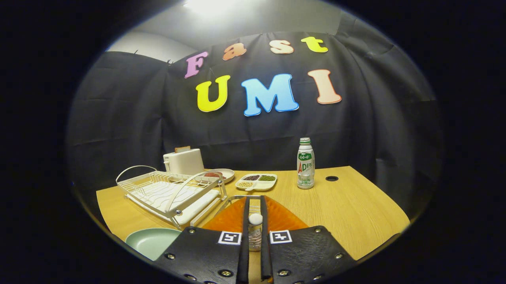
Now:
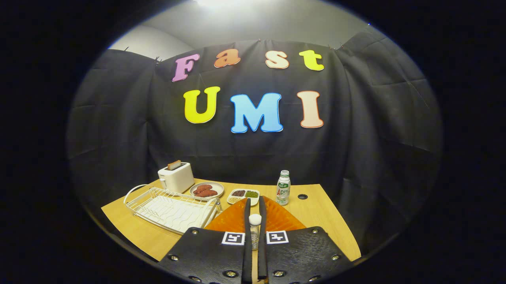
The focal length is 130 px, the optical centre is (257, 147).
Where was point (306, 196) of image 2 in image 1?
[336, 178]
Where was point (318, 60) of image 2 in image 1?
[320, 44]
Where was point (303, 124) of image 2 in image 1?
[319, 100]
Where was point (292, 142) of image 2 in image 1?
[311, 121]
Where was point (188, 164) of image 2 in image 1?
[197, 149]
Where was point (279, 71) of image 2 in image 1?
[286, 56]
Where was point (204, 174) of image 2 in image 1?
[216, 163]
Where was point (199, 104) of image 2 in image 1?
[211, 93]
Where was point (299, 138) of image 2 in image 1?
[317, 116]
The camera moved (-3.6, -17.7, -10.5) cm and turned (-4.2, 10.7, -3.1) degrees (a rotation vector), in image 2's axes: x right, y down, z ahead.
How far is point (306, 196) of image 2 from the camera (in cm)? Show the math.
Match in image 1: (336, 178)
Lens distortion: too large to triangulate
Depth ~ 61.2 cm
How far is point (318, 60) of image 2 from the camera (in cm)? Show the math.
Match in image 1: (320, 44)
Lens distortion: too large to triangulate
Depth ~ 70.5 cm
